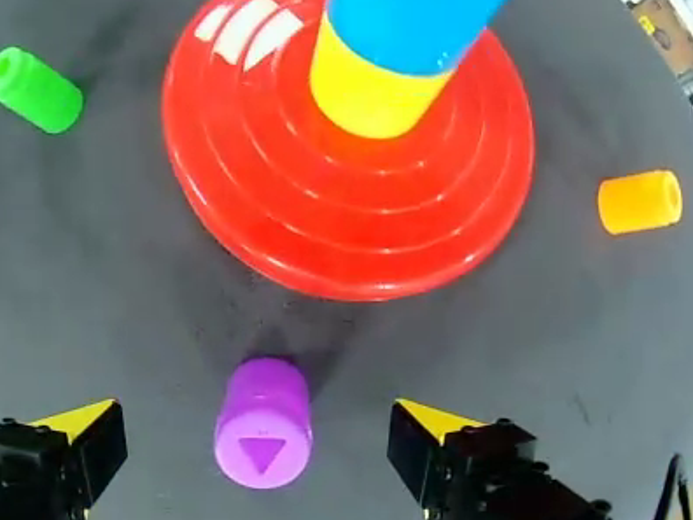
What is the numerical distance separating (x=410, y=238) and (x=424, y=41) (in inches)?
2.99

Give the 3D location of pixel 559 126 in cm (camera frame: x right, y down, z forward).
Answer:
(13.0, -7.8, 18.3)

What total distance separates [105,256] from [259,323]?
7.7 cm

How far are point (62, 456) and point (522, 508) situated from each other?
9.3 cm

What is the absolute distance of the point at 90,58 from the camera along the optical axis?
14.0 cm

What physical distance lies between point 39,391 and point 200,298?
0.346 ft

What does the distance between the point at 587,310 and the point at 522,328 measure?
0.05 meters

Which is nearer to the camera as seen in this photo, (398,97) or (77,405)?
(398,97)

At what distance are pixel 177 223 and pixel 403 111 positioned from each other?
0.10 metres

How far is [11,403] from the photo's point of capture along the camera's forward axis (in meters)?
0.13

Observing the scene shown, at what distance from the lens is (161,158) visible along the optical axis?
0.15m

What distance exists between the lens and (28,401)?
0.423 ft

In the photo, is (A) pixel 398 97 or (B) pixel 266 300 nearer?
(A) pixel 398 97

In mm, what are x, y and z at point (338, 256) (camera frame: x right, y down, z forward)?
(-3, -1, 135)

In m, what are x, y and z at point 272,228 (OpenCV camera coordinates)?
(-0.027, -0.011, 0.131)

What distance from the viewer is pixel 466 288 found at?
0.17 m

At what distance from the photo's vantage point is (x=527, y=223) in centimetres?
17.6

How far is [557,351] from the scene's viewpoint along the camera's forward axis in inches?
7.00

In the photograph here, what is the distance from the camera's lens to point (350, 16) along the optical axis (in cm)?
8.0

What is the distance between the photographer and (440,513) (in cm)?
7.1

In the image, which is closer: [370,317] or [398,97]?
[398,97]
